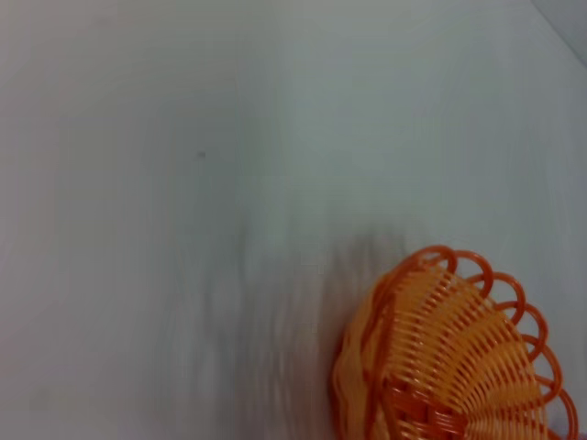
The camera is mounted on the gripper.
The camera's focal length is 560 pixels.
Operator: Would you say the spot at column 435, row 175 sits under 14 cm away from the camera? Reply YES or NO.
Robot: NO
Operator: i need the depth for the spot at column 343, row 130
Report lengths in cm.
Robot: About 26.1 cm from the camera.
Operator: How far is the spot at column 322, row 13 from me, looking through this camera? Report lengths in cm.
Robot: The depth is 26.9 cm.
